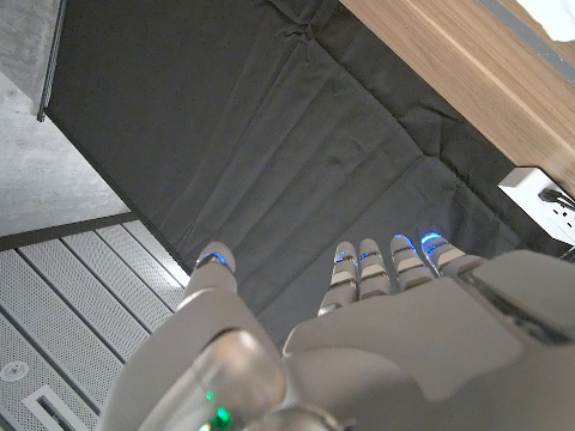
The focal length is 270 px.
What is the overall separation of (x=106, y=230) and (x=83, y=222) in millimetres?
125

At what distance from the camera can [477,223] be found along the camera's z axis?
595 millimetres

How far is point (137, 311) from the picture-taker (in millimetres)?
1526

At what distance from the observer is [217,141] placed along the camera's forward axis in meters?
0.819

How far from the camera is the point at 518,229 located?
0.570 m

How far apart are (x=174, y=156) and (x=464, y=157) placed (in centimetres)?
82.4

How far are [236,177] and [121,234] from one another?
1.447 meters

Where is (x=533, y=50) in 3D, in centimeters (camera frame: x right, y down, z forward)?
(25.2, -15.4, 26.4)

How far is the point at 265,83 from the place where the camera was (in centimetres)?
72.5

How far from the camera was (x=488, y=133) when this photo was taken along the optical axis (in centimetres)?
47.7

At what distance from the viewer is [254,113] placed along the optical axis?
756 millimetres

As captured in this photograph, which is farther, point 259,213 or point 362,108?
point 259,213

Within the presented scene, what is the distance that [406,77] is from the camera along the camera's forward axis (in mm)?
594

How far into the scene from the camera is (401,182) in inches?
25.13

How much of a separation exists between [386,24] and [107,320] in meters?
1.632

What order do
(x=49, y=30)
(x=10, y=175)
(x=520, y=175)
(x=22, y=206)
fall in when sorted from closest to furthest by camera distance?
(x=520, y=175) < (x=49, y=30) < (x=10, y=175) < (x=22, y=206)

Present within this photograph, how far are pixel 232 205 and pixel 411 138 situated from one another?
1.743 feet

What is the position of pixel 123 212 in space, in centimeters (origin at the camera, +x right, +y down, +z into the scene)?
(-120.1, -1.6, 203.9)

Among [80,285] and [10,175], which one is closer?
[10,175]

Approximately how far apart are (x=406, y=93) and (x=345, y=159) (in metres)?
0.191

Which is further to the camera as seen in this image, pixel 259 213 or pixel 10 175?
pixel 10 175

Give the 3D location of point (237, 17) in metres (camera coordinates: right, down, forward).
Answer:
(-0.125, -0.468, 0.715)

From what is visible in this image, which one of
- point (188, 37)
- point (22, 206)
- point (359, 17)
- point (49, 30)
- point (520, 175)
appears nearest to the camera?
point (520, 175)
